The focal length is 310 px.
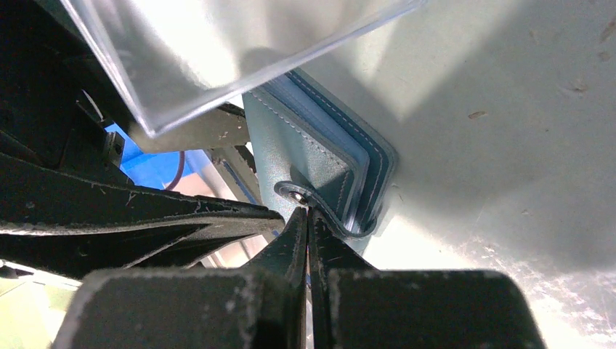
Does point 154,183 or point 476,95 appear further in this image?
point 154,183

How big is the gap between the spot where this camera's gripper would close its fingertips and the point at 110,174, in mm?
99

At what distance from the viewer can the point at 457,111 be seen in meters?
0.076

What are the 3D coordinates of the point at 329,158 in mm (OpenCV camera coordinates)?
(7, -6, 110)

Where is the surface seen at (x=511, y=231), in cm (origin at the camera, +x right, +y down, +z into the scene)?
(5.2, 1.4, 8.1)

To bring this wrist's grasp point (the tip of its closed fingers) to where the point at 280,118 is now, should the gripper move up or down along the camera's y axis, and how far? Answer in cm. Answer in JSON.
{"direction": "up", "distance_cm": 3.9}

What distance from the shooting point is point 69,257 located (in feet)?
0.369

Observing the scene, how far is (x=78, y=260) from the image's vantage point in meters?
0.116

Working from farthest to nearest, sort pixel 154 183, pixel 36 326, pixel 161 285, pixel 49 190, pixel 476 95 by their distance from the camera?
pixel 36 326 > pixel 154 183 > pixel 49 190 > pixel 476 95 > pixel 161 285

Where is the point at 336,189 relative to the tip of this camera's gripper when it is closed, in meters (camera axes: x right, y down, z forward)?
(0.010, -0.012, -0.032)

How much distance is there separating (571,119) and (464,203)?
0.122 feet

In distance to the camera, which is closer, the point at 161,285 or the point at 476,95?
the point at 161,285

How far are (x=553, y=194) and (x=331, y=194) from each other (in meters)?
0.072

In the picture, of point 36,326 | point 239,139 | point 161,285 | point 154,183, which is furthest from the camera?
point 36,326

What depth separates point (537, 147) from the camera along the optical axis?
0.064 m

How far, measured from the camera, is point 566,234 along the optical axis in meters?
0.068

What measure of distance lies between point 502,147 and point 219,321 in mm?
69

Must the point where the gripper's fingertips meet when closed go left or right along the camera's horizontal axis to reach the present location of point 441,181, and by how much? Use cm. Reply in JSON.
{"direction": "right", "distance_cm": 3.9}

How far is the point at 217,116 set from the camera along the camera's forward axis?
15.9 centimetres

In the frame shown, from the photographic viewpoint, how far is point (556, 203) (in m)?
0.067

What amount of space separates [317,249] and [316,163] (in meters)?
0.037

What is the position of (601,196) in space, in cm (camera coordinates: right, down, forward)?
(5.6, 0.4, 5.9)

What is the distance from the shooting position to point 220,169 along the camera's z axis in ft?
1.121

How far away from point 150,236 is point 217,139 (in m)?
0.066

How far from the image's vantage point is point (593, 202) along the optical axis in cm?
6.1

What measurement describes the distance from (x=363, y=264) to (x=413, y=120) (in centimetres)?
4.2
